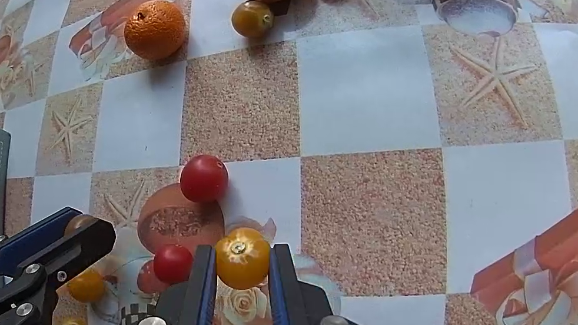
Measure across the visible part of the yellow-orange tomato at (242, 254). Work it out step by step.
Real size ≈ 2.2 cm
Edge pixels: (242, 227), (242, 289)
Size in the image = 289 - 227 = 62 px
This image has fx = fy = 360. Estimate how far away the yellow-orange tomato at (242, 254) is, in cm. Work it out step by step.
Distance = focal length * real size / size in the image = 360 * 2.2 / 62 = 12.8 cm
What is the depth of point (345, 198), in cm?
15.6
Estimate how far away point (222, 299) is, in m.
0.168
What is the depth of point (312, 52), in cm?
17.6
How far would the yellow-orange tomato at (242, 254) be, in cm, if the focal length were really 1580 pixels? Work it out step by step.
Distance = focal length * real size / size in the image = 1580 * 2.2 / 62 = 56.1 cm
